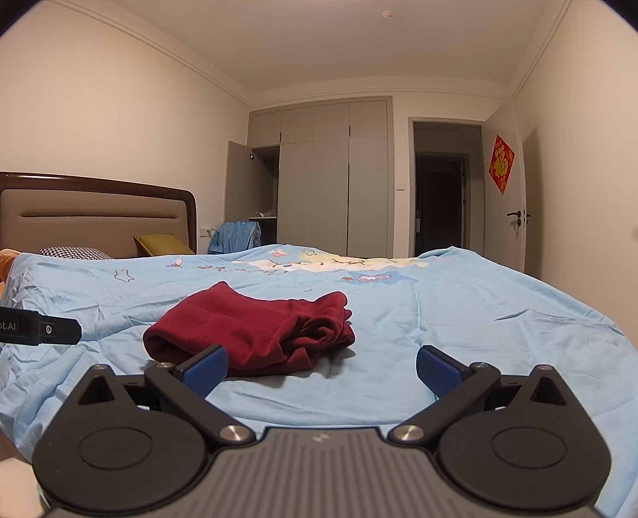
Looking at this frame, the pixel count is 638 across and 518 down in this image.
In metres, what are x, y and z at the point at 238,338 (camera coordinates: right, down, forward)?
(-0.097, 0.070, 0.331)

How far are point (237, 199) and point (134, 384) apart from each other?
3.426m

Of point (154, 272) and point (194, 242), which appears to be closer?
point (154, 272)

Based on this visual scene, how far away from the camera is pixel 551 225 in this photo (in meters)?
1.869

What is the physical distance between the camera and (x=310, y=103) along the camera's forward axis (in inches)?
119.31

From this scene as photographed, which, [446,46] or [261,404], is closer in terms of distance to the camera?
[261,404]

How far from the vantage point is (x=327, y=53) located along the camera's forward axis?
7.796 feet

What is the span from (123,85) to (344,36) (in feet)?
6.505

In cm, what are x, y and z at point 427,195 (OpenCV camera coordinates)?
(156.3, -122.0, 407.8)

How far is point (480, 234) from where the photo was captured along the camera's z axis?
12.135ft

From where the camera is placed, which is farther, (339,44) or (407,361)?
(339,44)

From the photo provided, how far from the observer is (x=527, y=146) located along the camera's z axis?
214.1cm

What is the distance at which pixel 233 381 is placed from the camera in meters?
0.286

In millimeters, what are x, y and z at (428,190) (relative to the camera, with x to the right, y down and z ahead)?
(1579, -1300, 4069)

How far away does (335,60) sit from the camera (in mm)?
2509

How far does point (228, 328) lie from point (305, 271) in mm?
879

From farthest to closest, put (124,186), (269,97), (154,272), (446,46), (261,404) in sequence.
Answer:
(269,97), (446,46), (124,186), (154,272), (261,404)

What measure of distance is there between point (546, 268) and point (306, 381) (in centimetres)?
255.7

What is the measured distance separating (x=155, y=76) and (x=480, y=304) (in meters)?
2.842

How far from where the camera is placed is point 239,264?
136.9 cm

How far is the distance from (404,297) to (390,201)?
2451mm

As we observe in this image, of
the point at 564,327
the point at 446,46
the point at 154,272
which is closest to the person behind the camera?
the point at 564,327

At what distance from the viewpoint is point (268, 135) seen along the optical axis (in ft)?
10.554
